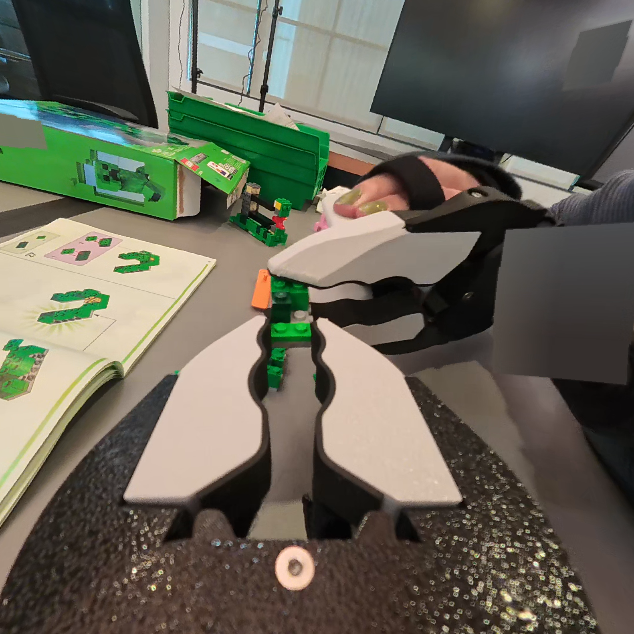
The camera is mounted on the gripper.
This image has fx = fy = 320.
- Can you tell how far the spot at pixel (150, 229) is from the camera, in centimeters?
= 39.7
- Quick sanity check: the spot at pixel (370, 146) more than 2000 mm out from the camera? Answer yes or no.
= Yes
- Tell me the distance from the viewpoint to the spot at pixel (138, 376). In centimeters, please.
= 20.2
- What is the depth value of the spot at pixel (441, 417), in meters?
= 0.083
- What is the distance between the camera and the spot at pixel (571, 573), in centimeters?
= 5.3
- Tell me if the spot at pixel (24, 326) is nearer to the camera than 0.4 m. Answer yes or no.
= Yes
